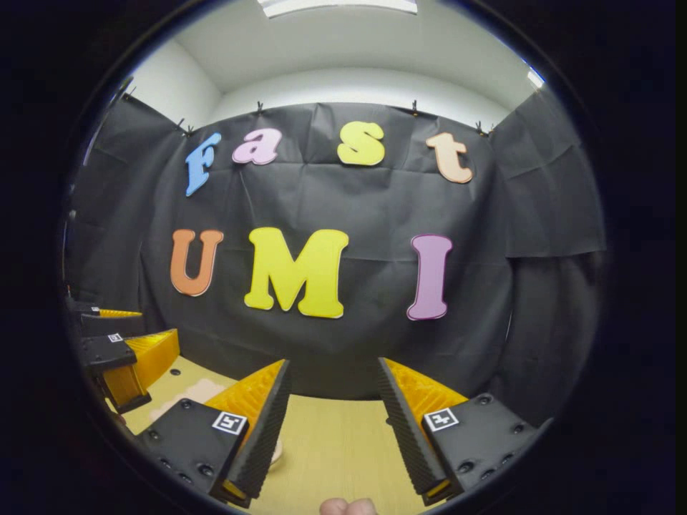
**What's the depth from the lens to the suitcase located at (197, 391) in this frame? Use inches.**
22.3 inches.

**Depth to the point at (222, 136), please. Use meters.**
0.852 meters.

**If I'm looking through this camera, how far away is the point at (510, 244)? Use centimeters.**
81.0 centimeters.

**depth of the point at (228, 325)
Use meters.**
0.768 meters.

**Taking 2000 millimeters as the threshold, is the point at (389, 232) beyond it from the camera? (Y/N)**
N.

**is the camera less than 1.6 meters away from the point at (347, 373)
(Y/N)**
Y.

